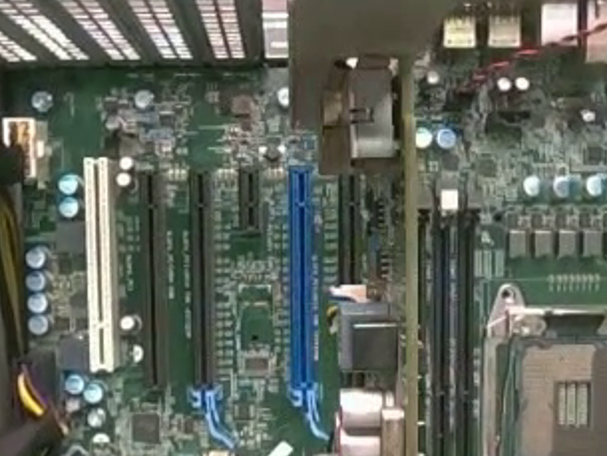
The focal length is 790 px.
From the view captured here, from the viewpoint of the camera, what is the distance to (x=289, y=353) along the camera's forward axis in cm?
32.7

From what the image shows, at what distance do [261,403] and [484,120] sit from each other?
0.494 ft

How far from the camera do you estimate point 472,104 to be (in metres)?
0.33

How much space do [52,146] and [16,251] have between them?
0.05 meters

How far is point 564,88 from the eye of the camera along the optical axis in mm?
333

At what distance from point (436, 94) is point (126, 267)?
0.483ft

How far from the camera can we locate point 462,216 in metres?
0.32

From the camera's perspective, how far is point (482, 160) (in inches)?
13.03

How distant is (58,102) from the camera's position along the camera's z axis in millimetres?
328

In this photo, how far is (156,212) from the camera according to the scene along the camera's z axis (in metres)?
0.32

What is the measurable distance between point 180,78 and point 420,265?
0.13 meters

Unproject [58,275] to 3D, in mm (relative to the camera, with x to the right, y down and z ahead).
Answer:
(-102, 20, 325)

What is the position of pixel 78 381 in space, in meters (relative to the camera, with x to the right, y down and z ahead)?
(-0.093, 0.063, 0.318)

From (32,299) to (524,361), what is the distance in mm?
206

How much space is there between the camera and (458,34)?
317 millimetres

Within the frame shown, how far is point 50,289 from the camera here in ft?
1.06

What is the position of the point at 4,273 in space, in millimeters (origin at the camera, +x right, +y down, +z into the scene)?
(-120, 19, 313)

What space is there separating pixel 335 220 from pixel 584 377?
0.12m
